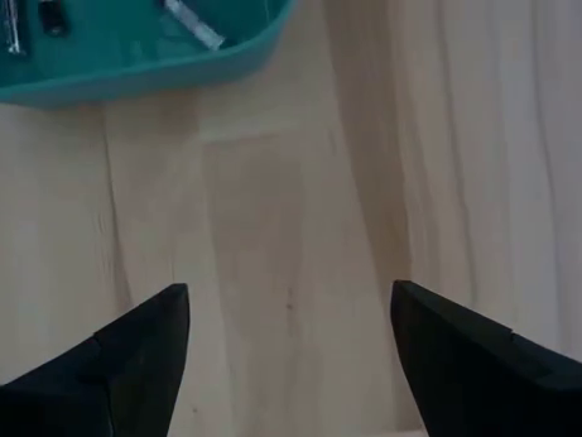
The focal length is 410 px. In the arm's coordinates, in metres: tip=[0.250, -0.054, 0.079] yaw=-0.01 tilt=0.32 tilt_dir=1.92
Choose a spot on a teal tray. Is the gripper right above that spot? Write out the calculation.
Teal tray: at (89, 57)
Going straight down, the gripper lands at: (287, 257)
Offset right in the image ≈ -0.096 m
Offset up in the image ≈ 0.097 m
Image right, in the arm's axes = (cos(yaw), sin(yaw)) = (cos(-0.01), sin(-0.01)) = (1.000, -0.010)
Image up, in the arm's axes = (-sin(yaw), cos(yaw)) = (0.010, 1.000)
Move = offset right × image right + offset up × image up = -0.096 × (1.000, -0.010) + 0.097 × (0.010, 1.000) = (-0.095, 0.098) m
New position = tip + move = (0.250, -0.054) + (-0.095, 0.098) = (0.155, 0.044) m
Length of the move = √((-0.095)² + 0.098²) = 0.136 m
Lined up (within 0.02 m)? 0.136 ≥ 0.02, so no
